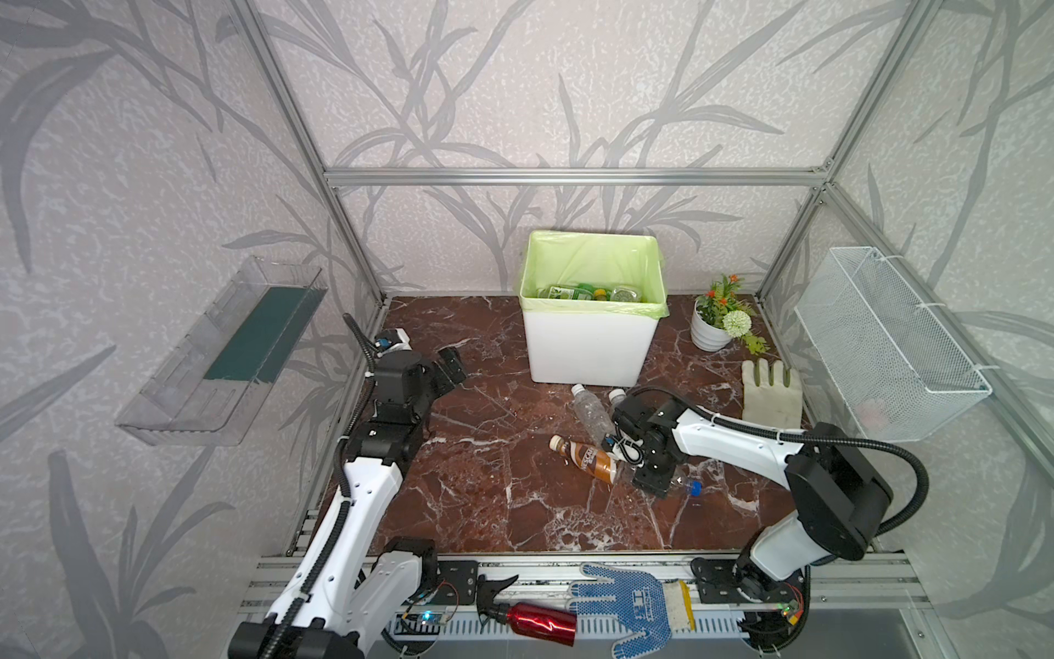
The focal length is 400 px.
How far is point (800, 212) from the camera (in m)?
1.060
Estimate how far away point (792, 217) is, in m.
1.086
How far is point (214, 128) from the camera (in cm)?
68.8
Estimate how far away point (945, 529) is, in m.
0.705
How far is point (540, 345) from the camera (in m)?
0.897
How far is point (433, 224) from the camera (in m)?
1.099
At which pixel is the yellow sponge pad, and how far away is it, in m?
(678, 596), 0.730 m
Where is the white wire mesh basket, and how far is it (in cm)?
(898, 383), 78.1 cm
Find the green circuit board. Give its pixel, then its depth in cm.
(405, 623), 72.3 cm
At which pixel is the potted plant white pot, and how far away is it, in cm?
(721, 316), 100.4 cm
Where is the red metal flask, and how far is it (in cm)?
(559, 626), 66.9 cm
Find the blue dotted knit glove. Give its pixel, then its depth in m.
(639, 599), 0.726 m
